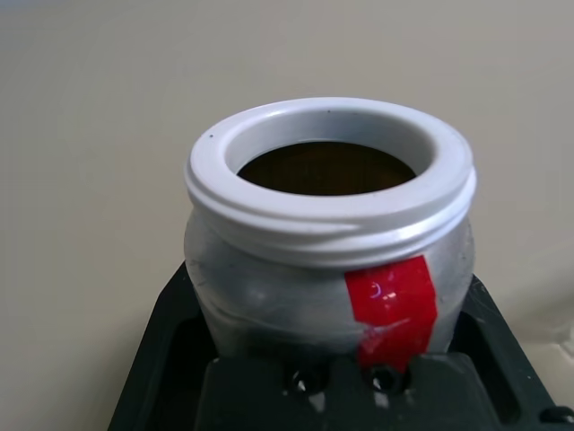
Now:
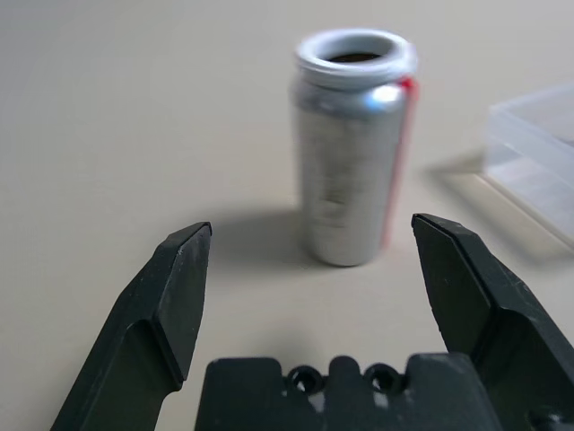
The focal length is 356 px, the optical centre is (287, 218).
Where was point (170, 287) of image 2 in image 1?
on the gripper
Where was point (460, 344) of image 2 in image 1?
on the gripper
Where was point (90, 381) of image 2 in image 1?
on the gripper
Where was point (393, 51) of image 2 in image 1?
moved
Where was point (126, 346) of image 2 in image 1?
on the gripper
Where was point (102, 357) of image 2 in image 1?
on the gripper
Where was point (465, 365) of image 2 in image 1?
on the gripper
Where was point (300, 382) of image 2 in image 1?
on the gripper
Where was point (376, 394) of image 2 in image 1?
on the gripper
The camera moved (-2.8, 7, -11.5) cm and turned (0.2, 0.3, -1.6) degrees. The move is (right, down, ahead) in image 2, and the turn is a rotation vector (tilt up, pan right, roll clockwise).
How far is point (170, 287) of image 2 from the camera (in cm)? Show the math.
In image 1: it moves with the camera, so can't triangulate
Estimated depth ≈ 8.7 cm
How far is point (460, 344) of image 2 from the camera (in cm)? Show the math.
In image 1: it moves with the camera, so can't triangulate
Estimated depth ≈ 9.0 cm
